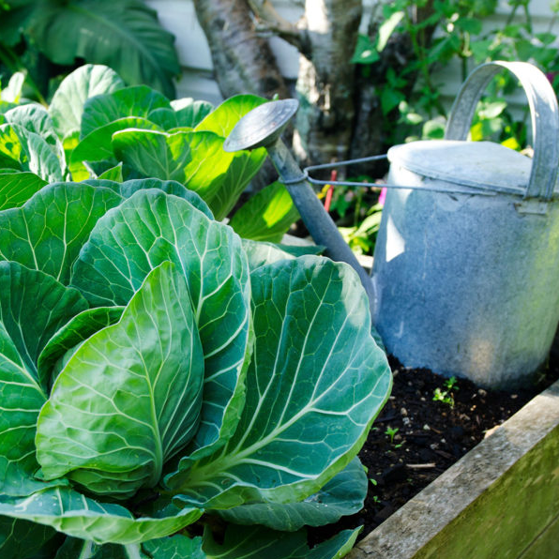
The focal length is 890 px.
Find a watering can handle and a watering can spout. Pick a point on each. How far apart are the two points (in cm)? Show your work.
Watering can handle: at (536, 113), depth ≈ 106.4 cm
Watering can spout: at (296, 182), depth ≈ 113.4 cm
Offset across the image ≈ 28.7 cm
Depth offset = 113.4 - 106.4 = 7.0 cm
Total distance = sqrt(offset across the image^2 + depth offset^2) = sqrt(28.7^2 + 7.0^2) = 29.5 cm
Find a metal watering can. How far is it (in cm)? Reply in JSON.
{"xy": [465, 234], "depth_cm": 115.4}
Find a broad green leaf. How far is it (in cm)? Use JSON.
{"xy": [37, 504], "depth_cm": 69.3}
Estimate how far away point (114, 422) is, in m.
0.725
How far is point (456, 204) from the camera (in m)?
1.147
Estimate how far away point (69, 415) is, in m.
0.704
